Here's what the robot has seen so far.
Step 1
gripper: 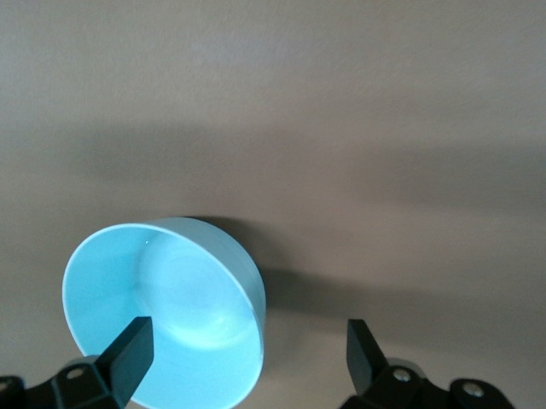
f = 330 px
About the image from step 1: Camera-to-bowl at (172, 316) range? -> Roughly 8.9 inches.
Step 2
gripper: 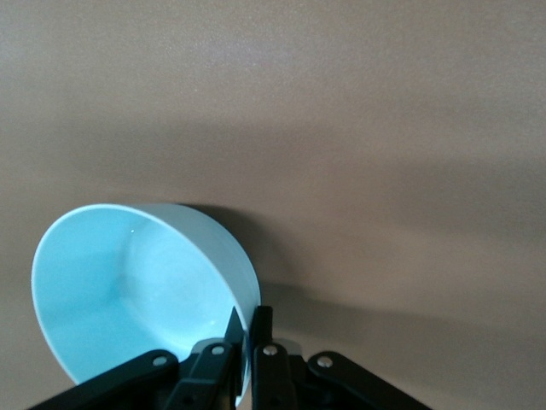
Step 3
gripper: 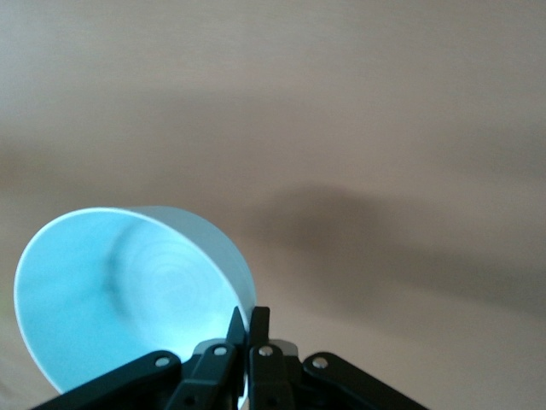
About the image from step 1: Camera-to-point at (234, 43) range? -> About 6.6 inches.
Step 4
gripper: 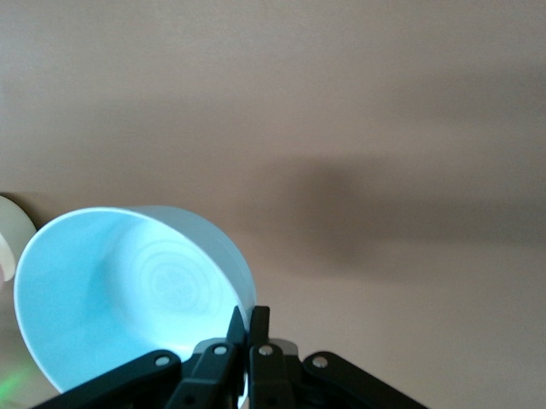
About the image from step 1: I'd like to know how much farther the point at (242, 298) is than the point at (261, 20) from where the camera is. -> 1.8 inches more distance.
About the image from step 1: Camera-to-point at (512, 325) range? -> It's roughly 6.9 inches from the lens.
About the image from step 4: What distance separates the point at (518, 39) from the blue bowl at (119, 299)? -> roughly 11.9 inches
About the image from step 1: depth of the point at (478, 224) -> 6.5 inches or so.
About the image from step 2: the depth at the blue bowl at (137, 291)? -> Estimated at 7.7 inches.
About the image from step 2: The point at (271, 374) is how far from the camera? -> About 4.0 inches from the camera.
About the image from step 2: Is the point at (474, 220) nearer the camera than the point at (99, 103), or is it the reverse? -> The point at (474, 220) is nearer.
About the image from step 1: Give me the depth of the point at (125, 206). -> Estimated at 8.4 inches.
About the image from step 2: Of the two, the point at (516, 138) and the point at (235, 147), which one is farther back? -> The point at (235, 147) is more distant.
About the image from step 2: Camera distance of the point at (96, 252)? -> I'd say 7.0 inches.
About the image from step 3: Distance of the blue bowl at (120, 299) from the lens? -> Roughly 7.7 inches from the viewpoint.
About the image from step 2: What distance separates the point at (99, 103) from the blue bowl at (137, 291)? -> Straight line: 4.3 inches.
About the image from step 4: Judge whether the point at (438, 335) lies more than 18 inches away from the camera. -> No.
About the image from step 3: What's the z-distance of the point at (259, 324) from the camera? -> It's roughly 5.5 inches from the lens.
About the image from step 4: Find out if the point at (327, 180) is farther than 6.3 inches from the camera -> Yes.
